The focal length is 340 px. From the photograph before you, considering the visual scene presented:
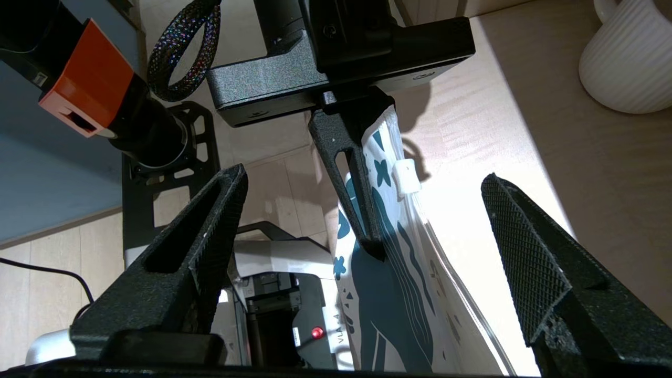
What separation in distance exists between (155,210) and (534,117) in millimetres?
524

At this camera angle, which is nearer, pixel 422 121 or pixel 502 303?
pixel 502 303

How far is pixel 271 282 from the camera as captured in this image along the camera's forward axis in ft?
2.876

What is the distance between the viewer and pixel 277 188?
121.0 cm

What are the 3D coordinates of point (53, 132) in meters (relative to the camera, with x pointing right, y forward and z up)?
(-0.745, 0.869, 0.146)

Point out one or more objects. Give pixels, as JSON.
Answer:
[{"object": "slider", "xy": [407, 179]}, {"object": "bag", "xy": [388, 294]}]

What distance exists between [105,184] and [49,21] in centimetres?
95.2

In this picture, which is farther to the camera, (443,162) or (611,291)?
(443,162)

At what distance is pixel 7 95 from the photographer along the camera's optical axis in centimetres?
76.5

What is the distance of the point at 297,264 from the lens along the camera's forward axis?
843mm

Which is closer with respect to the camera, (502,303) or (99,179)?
(502,303)

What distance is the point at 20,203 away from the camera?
3.458ft

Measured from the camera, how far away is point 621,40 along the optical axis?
27.3 cm

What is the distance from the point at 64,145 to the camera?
89.9 cm

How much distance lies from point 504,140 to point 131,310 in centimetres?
33.0

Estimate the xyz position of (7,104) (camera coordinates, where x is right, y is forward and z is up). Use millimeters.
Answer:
(-759, 764, 193)

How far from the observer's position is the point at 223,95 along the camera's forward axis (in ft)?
0.556

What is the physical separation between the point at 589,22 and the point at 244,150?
1134 mm
